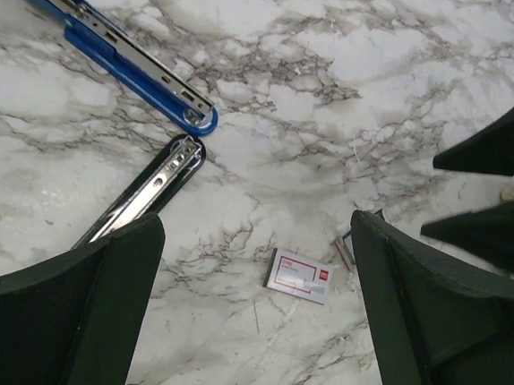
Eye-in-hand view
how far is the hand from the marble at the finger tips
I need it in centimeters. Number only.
33.6

